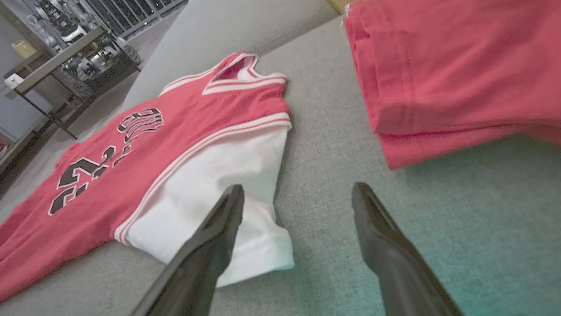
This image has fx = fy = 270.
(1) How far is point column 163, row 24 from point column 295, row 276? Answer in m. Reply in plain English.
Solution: Around 3.590 m, point to point.
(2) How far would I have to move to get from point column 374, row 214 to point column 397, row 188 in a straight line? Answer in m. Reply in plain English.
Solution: Roughly 0.066 m in a straight line.
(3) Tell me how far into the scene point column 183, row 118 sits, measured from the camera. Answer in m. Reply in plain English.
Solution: I'd say 0.277 m.
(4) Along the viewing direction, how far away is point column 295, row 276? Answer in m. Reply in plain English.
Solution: About 0.141 m.
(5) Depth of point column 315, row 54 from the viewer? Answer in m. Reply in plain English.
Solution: The depth is 0.282 m.
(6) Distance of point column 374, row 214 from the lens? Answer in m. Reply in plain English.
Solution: Approximately 0.086 m.
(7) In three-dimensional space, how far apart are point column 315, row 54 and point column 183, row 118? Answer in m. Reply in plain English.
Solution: 0.151 m or so.
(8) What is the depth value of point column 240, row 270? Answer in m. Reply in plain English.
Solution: Looks like 0.138 m.
